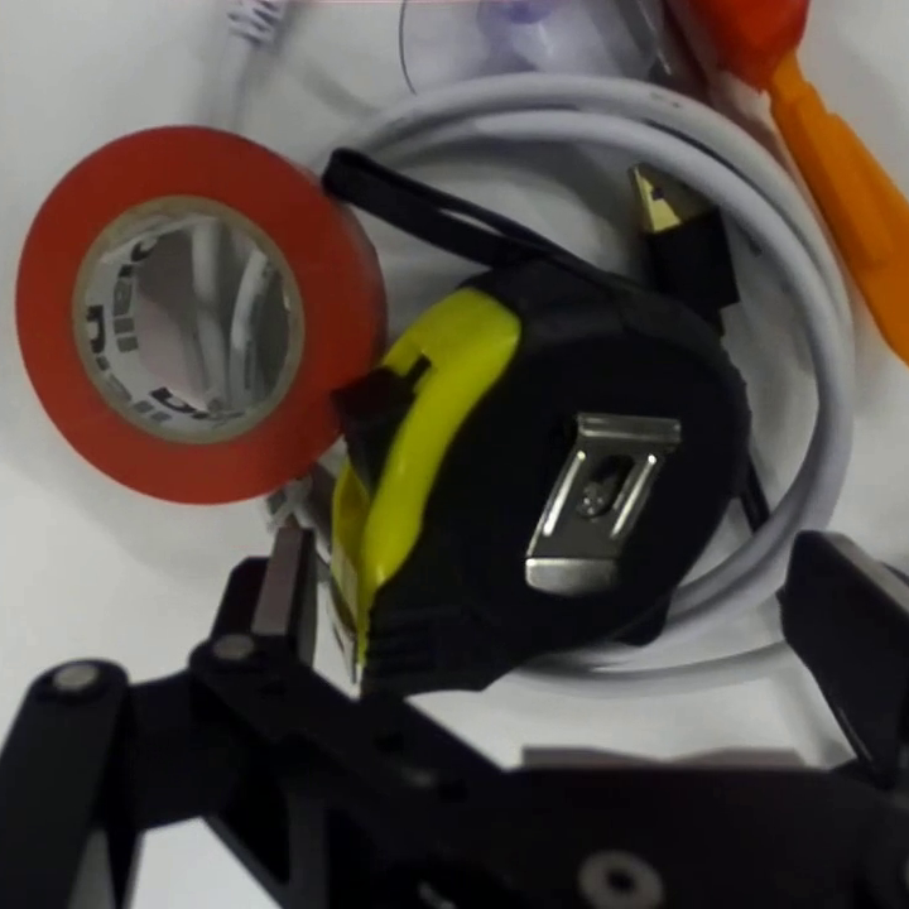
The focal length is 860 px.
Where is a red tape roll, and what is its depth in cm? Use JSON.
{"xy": [173, 172], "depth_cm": 14.5}
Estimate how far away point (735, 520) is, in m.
0.182
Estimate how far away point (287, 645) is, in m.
0.117
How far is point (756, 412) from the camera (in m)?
0.176
